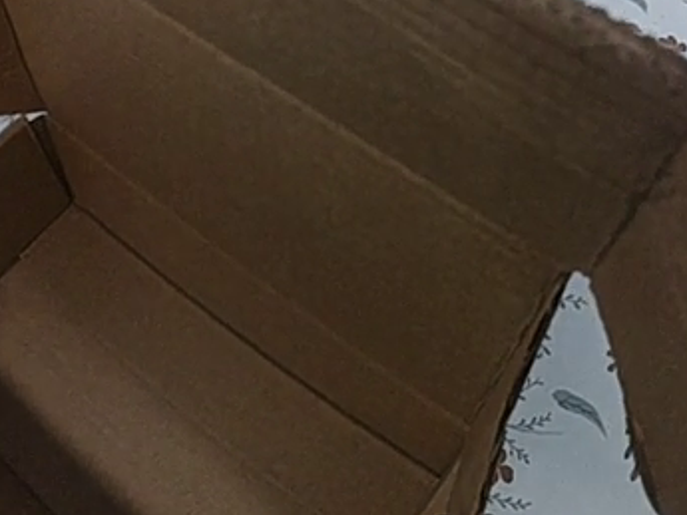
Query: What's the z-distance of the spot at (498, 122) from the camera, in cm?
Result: about 7.4 cm
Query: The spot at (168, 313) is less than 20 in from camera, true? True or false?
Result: true
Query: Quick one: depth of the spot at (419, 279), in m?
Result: about 0.121 m
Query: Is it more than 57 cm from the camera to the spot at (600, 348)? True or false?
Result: false
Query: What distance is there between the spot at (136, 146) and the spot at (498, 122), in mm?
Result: about 120 mm
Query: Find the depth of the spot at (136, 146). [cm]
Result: about 16.9 cm
